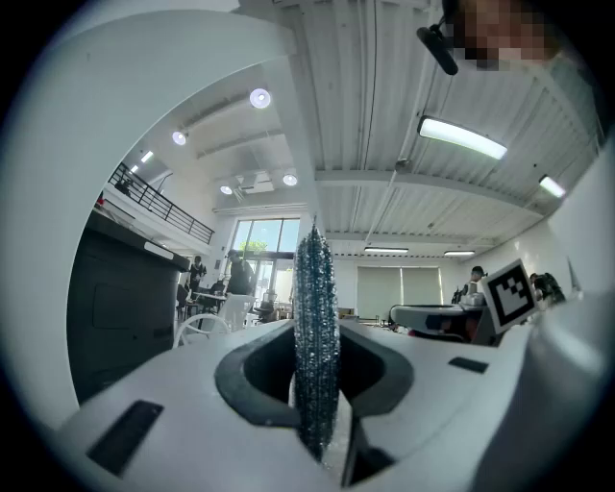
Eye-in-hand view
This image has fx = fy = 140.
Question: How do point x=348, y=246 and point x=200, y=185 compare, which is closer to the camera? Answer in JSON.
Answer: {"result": "point x=348, y=246"}

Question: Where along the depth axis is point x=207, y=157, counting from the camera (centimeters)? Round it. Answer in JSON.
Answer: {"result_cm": 431}

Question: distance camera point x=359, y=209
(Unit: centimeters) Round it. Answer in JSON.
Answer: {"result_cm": 260}

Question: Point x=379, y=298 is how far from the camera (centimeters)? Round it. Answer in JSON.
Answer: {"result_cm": 448}

